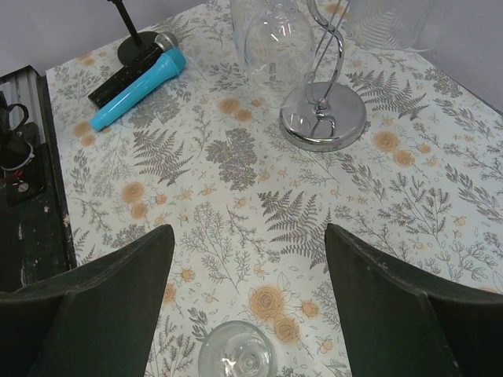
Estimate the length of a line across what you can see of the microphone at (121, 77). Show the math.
Physical span ~ 23.4 cm
Opposite edges: (91, 102), (174, 35)
Apparent span = sqrt((174 - 91)**2 + (102 - 35)**2) = 107 px
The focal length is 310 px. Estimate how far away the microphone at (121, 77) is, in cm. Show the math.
Distance from the camera = focal length * physical span / apparent span = 310 * 23.4 / 107 = 67.8 cm
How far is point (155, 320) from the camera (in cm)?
12.3
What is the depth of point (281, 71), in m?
0.38
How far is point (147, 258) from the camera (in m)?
0.11
